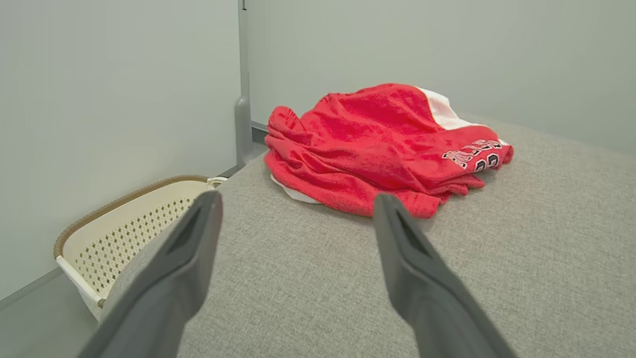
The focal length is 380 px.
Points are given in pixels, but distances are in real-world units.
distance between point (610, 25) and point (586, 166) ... 40.9 centimetres.
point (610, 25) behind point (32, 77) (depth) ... 20.6 centimetres.
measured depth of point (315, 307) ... 24.9 centimetres.
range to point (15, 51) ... 43.4 centimetres.
